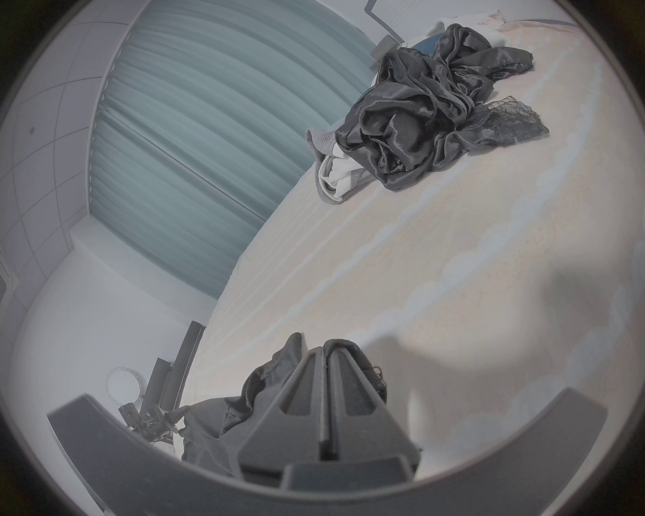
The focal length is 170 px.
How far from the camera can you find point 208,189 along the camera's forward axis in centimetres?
132.1

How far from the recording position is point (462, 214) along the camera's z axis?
9.8 cm

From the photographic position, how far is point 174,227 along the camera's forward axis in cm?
151.3

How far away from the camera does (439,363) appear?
69 millimetres

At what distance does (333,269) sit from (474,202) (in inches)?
5.69

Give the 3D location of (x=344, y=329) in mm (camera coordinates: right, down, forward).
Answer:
(17, 56, 132)

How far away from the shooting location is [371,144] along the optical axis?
16.8cm

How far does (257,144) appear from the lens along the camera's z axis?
114.2 cm

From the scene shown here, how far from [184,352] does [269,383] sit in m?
2.322

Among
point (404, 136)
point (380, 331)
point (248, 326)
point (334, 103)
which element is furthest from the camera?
point (334, 103)

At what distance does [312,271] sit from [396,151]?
16.7 centimetres

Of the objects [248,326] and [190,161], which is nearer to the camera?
[248,326]

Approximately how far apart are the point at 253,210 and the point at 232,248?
525 mm

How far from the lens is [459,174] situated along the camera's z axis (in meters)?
0.113

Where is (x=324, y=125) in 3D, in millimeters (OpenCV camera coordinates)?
(16, -971, 1082)

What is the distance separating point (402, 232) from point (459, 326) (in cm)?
8.7

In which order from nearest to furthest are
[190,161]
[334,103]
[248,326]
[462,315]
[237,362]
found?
[462,315] < [237,362] < [248,326] < [334,103] < [190,161]

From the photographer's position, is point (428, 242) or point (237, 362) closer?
point (428, 242)

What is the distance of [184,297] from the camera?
1972 millimetres

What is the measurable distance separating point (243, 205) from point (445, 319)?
1.655m

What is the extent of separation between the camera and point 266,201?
1.446m

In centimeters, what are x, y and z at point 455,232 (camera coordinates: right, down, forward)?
(8.8, -1.7, 9.7)

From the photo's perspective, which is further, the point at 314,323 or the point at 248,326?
the point at 248,326
